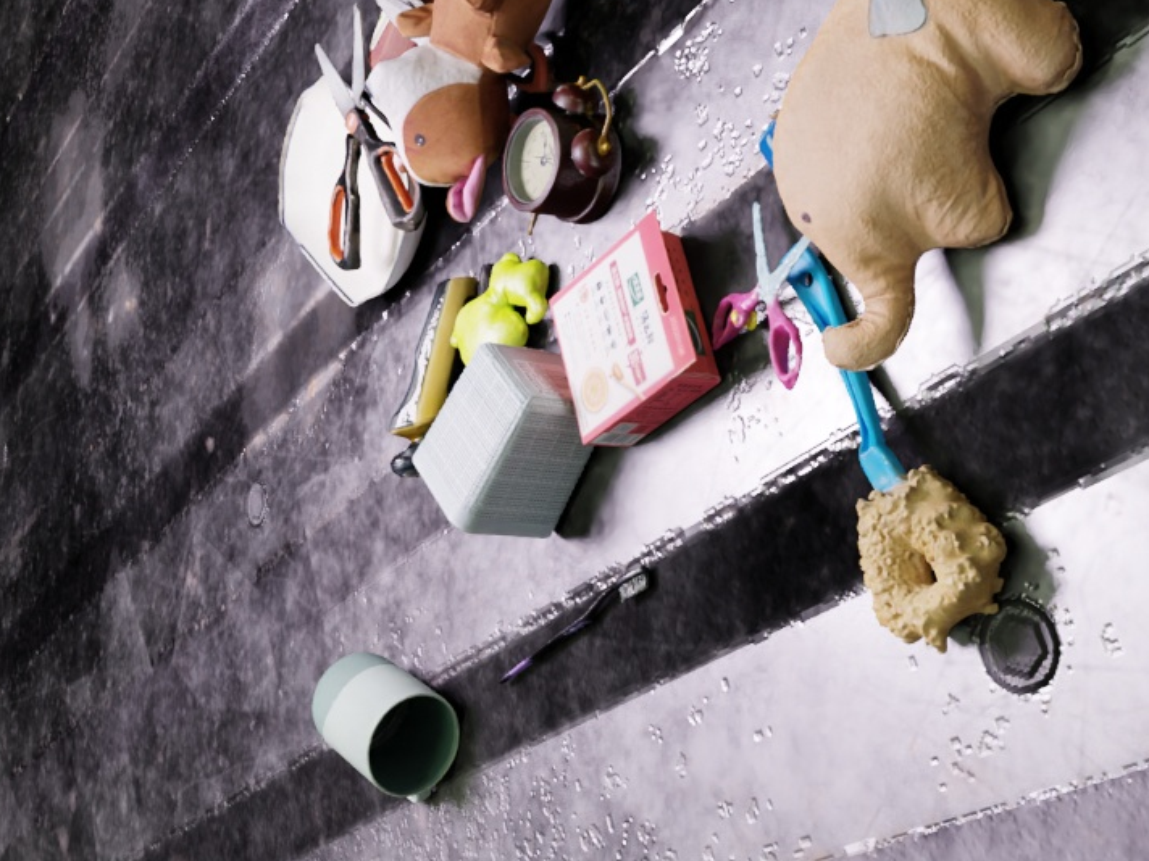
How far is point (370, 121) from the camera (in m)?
1.248
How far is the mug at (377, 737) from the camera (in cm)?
116.9
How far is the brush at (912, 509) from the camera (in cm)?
81.6
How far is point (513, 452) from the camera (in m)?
1.006
